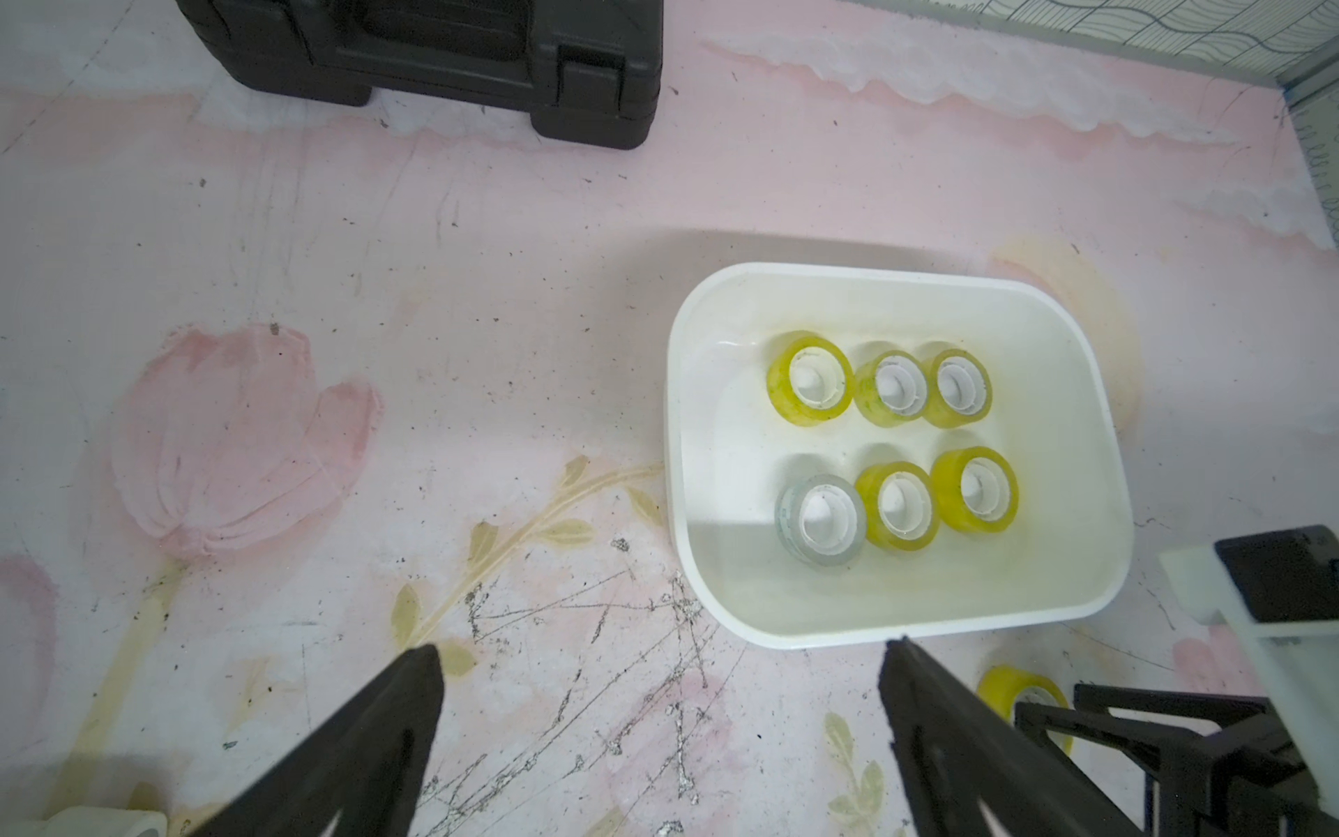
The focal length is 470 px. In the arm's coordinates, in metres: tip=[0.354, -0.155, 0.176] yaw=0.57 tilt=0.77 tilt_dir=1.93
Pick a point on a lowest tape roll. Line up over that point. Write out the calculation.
Lowest tape roll: pixel (895, 486)
Where the gripper would land: (603, 600)
Error right in the image ≈ 0.177 m
Error up in the image ≈ 0.058 m
Image right, in the arm's axes = (cos(yaw), sin(yaw)) = (cos(0.57), sin(0.57)) = (0.842, 0.540)
Image up, in the arm's axes = (-sin(yaw), cos(yaw)) = (-0.540, 0.842)
Move = error right × image right + error up × image up = 0.177 × (0.842, 0.540) + 0.058 × (-0.540, 0.842) = (0.118, 0.144) m
New position = tip + move = (0.354, -0.155) + (0.118, 0.144) = (0.472, -0.011) m
Distance to move = √(0.118² + 0.144²) = 0.186 m
Lined up to begin with (within 0.02 m)? 0.186 ≥ 0.02, so no
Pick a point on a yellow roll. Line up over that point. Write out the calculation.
Yellow roll: pixel (811, 361)
Where the gripper would land: (603, 600)
Error right in the image ≈ 0.124 m
Error up in the image ≈ 0.128 m
Image right, in the arm's axes = (cos(yaw), sin(yaw)) = (cos(0.57), sin(0.57)) = (0.842, 0.540)
Image up, in the arm's axes = (-sin(yaw), cos(yaw)) = (-0.540, 0.842)
Move = error right × image right + error up × image up = 0.124 × (0.842, 0.540) + 0.128 × (-0.540, 0.842) = (0.035, 0.175) m
New position = tip + move = (0.354, -0.155) + (0.035, 0.175) = (0.389, 0.020) m
Distance to move = √(0.035² + 0.175²) = 0.178 m
Lined up to begin with (within 0.02 m)? 0.178 ≥ 0.02, so no
